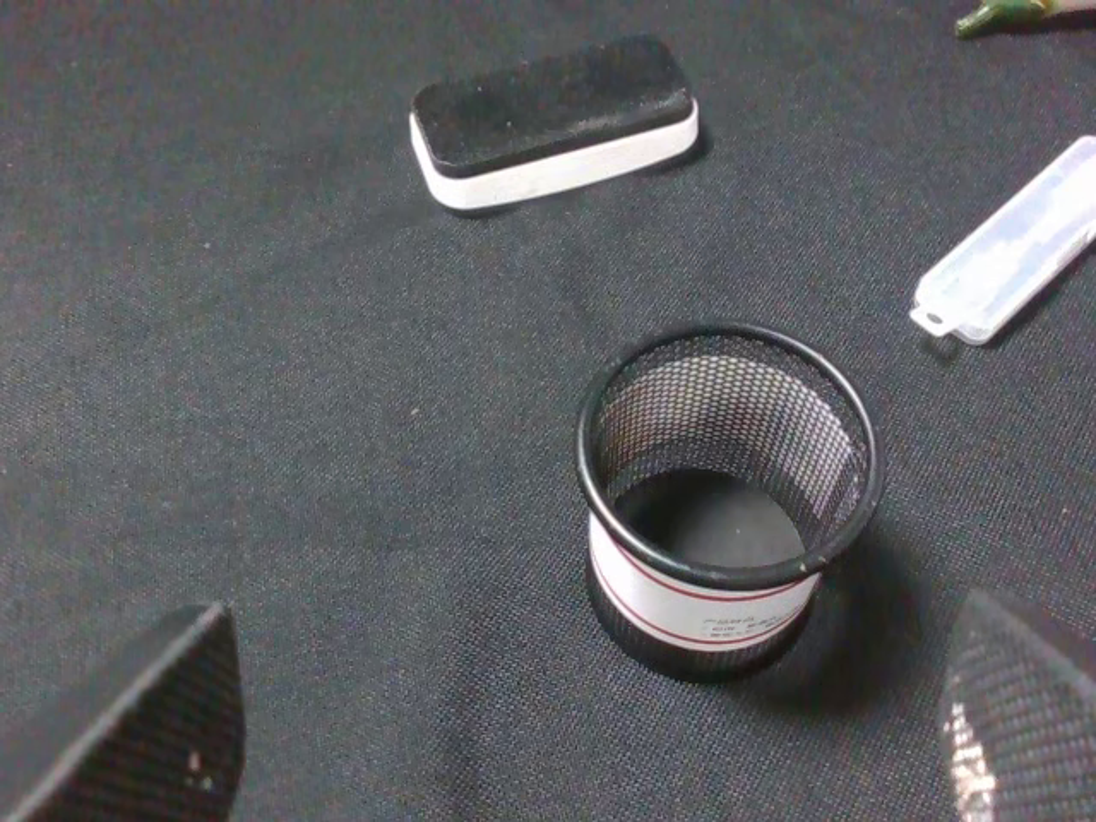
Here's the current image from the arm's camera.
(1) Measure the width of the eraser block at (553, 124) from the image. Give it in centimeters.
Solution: My estimate is 6.2 centimeters.
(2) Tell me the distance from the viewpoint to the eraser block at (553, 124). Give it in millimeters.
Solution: Estimated at 461 millimeters.
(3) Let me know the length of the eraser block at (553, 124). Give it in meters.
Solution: Somewhere around 0.125 meters.
